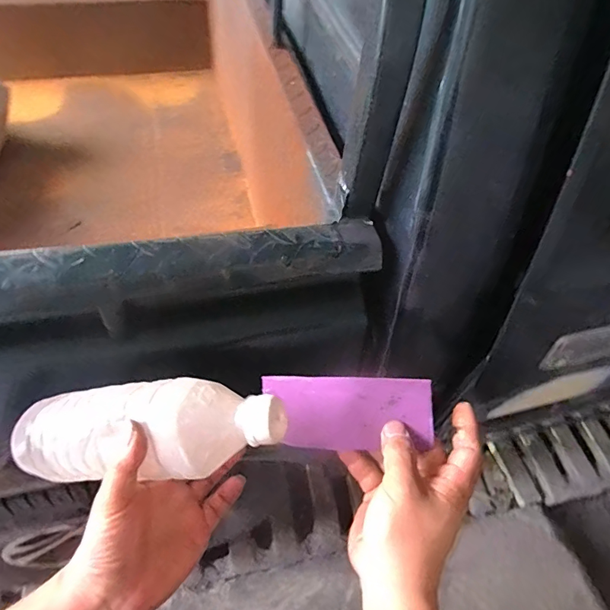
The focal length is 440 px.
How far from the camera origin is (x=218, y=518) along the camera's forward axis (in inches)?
14.05

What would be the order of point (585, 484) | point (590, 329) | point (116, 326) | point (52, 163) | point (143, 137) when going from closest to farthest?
point (116, 326) < point (590, 329) < point (52, 163) < point (143, 137) < point (585, 484)

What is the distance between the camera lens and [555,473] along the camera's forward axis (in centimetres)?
144.3

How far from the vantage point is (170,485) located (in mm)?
354

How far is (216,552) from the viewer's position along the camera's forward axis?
128.3 cm

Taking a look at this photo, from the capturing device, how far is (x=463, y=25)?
1.040ft

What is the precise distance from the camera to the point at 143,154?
1.230m

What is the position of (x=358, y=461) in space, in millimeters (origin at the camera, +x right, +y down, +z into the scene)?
(43, 126, 353)

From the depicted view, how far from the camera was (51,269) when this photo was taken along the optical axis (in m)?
0.382

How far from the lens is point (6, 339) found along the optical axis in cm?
46.6

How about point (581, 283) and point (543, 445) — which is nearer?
point (581, 283)

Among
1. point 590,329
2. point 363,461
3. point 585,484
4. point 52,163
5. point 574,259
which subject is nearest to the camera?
point 363,461

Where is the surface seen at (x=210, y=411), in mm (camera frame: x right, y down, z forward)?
(-62, 71, 291)

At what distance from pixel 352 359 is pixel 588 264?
11.13 inches

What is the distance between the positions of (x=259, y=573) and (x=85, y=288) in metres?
1.127

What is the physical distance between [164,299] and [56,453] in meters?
0.156

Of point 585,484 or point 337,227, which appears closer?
point 337,227

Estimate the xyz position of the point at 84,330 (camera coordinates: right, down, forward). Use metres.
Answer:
(-0.220, 0.026, 0.438)

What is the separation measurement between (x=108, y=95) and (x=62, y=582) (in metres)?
1.490

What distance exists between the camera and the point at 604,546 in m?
1.581

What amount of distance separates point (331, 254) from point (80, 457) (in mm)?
267

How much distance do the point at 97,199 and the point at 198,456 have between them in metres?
1.001

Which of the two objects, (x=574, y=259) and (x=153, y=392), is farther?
(x=574, y=259)
